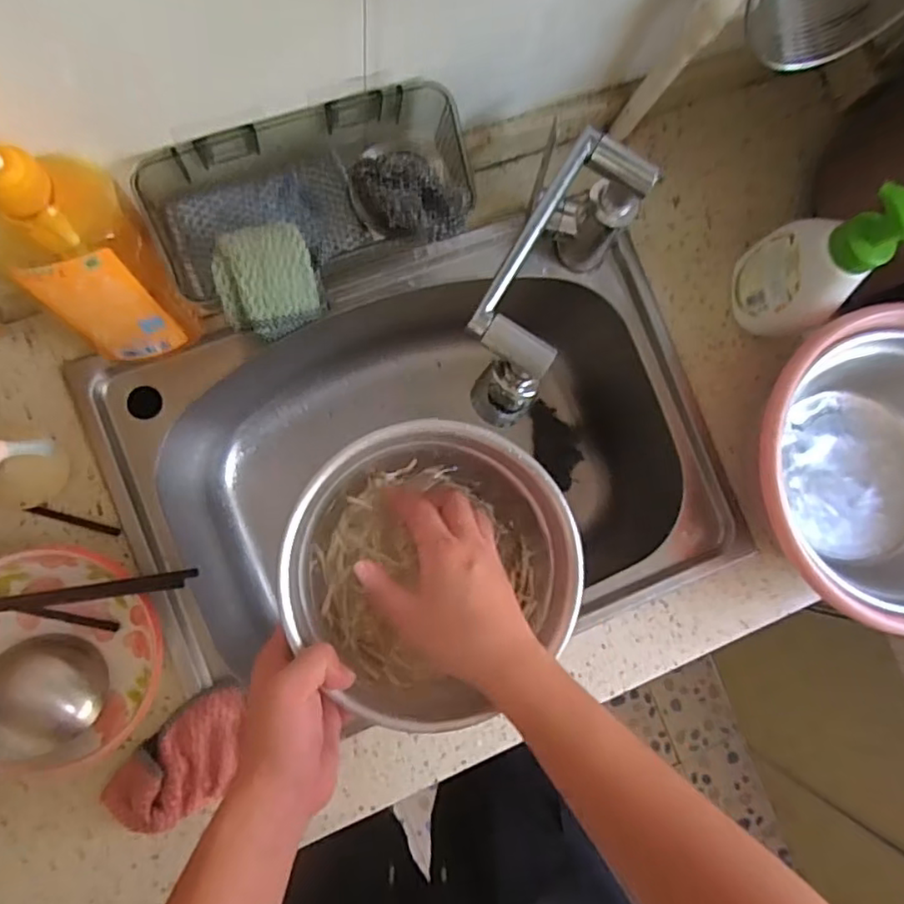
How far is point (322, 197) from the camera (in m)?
0.453
